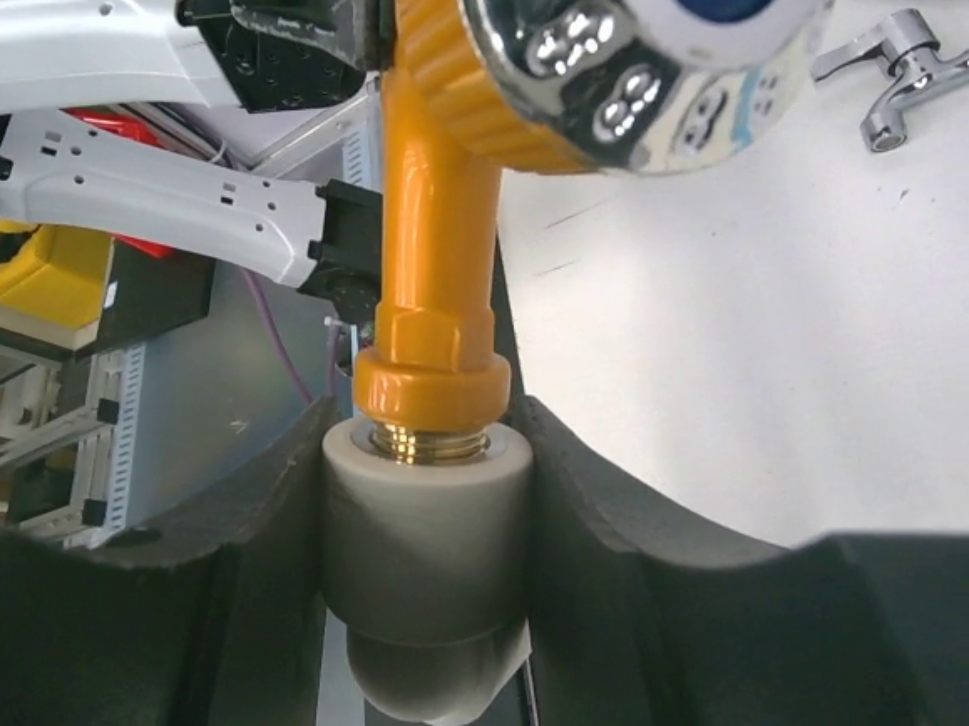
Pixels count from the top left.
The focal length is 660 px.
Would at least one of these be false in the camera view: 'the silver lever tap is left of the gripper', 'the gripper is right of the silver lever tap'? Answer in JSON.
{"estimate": "yes"}

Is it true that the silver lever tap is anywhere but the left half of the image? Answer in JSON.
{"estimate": "yes"}

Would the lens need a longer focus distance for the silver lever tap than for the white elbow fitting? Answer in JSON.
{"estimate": "yes"}

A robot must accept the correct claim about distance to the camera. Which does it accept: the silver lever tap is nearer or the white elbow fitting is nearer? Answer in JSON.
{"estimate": "the white elbow fitting is nearer"}

